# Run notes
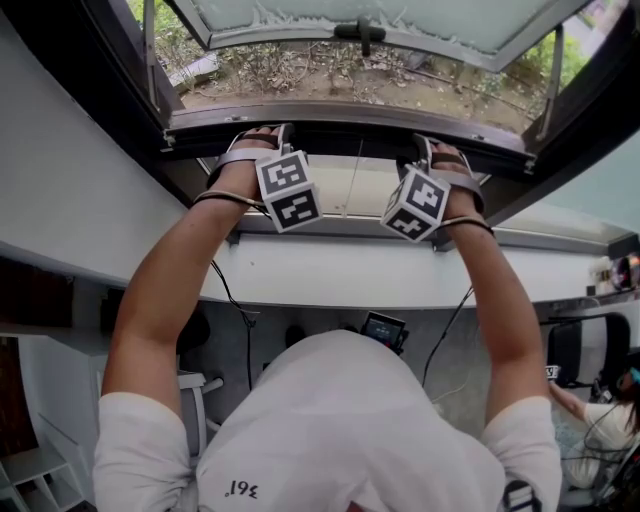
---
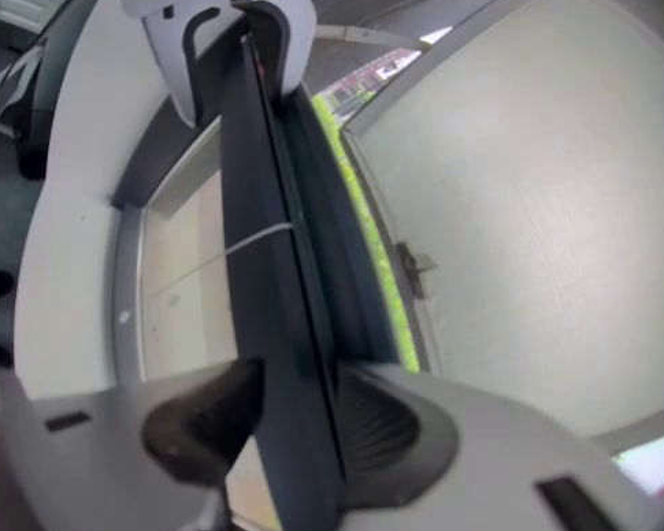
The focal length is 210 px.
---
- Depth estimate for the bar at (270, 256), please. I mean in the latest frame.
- roughly 13.3 centimeters
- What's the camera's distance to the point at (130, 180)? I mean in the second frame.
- roughly 42.6 centimeters
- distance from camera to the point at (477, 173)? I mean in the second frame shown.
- roughly 32.8 centimeters
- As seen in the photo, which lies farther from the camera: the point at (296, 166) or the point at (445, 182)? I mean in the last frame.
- the point at (445, 182)
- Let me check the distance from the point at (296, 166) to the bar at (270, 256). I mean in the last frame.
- roughly 7.1 centimeters
